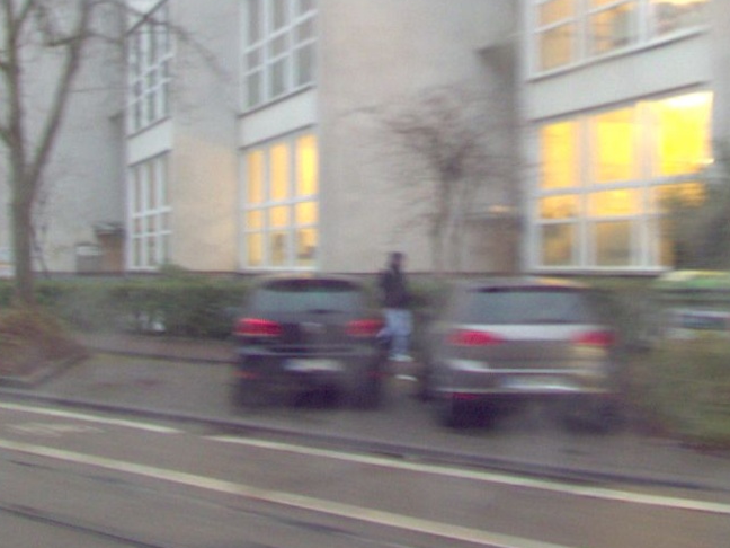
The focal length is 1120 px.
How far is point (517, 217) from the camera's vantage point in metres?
22.2

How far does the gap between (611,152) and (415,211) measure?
4.17 m

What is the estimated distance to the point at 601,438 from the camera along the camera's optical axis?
410 inches

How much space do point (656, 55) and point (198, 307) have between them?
1001cm

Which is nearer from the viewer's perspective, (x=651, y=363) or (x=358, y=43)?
(x=651, y=363)

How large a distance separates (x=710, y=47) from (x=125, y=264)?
19080 mm

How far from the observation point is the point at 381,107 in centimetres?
2284

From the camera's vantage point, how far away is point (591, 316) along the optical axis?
10.4m

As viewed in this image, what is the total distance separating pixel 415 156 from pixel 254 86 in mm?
6110

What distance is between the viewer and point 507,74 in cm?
2405

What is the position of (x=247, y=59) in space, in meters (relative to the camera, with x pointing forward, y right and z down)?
(27.33, -2.88, -5.12)

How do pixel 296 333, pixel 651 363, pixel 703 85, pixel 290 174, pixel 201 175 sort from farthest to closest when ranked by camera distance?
pixel 201 175 > pixel 290 174 > pixel 703 85 > pixel 651 363 > pixel 296 333

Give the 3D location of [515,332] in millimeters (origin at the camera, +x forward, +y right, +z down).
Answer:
(10444, 1385, 514)

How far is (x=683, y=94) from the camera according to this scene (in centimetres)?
1818

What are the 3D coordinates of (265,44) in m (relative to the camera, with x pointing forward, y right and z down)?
(25.77, -2.31, -5.14)

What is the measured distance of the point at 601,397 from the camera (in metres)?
10.4

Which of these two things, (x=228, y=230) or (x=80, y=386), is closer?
(x=80, y=386)

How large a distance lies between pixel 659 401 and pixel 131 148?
75.4 ft

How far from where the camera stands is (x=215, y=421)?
11.7 metres

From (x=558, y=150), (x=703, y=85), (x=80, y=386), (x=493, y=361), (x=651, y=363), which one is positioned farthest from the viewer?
(x=558, y=150)

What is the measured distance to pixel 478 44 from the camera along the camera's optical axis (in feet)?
77.8

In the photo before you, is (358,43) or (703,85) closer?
(703,85)

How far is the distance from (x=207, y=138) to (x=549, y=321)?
17886mm
